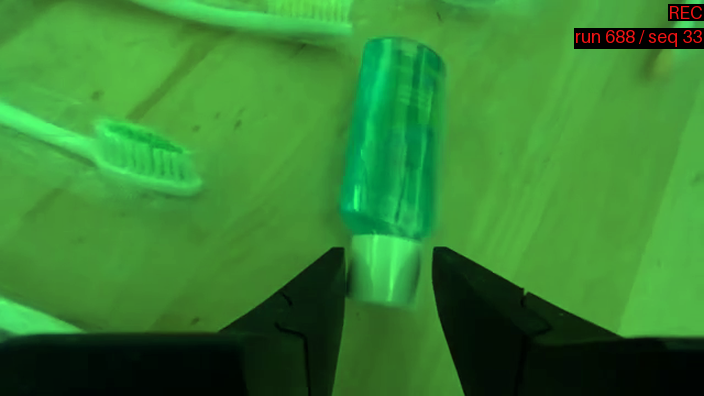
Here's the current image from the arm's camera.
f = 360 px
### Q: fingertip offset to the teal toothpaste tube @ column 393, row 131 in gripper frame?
right: 0.1 centimeters, up: 3.8 centimeters, forward: 1.0 centimeters

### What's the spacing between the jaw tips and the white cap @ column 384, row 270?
0.7 centimeters

